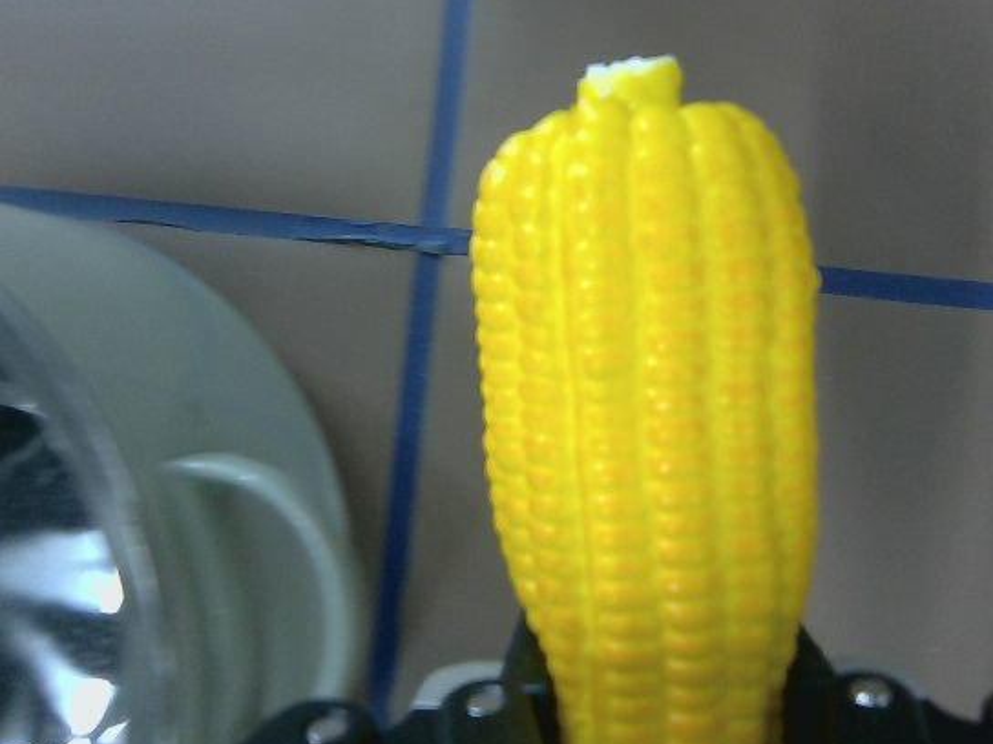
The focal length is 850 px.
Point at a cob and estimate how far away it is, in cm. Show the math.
Position in the image: (647, 279)
Endpoints: (484, 404), (813, 404)
Apparent size = 813 - 484 = 329 px
True size ≈ 4.6 cm
Distance = focal length * true size / apparent size = 850 * 4.6 / 329 = 11.9 cm
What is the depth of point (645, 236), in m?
0.109
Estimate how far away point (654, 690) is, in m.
0.115
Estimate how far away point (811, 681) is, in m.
0.123
